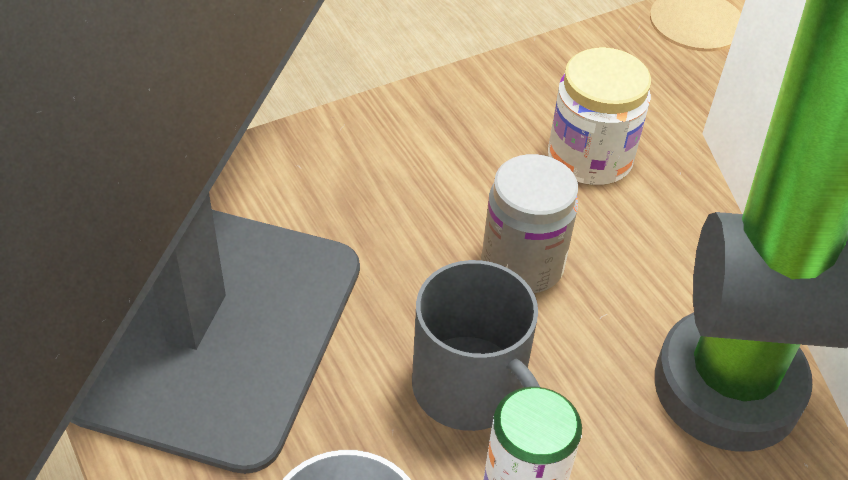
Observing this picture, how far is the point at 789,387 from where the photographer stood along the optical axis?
2.533 feet

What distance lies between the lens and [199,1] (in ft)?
2.075

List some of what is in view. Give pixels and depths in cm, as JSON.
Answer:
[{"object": "coaster", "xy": [696, 23], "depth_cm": 110.2}, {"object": "mug", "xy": [475, 325], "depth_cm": 81.7}]

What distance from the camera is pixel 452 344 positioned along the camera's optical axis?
823mm

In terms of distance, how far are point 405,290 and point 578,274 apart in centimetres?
14.4

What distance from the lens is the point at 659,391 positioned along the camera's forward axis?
31.31 inches

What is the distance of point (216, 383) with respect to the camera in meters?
0.785

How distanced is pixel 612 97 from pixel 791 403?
0.281 meters

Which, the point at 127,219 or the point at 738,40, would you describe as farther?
the point at 738,40

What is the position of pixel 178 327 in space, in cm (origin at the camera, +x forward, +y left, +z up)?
(78.7, 18.2, -6.5)

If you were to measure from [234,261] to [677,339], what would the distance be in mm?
354

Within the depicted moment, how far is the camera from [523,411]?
24.97 inches

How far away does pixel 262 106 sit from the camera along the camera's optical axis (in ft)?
6.549

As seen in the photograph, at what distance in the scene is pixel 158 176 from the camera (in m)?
0.637

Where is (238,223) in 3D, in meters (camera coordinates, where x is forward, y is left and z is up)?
(0.889, 0.155, 0.014)

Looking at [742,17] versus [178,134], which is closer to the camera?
[178,134]

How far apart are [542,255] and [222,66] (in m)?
0.286

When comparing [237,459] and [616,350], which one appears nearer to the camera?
[237,459]
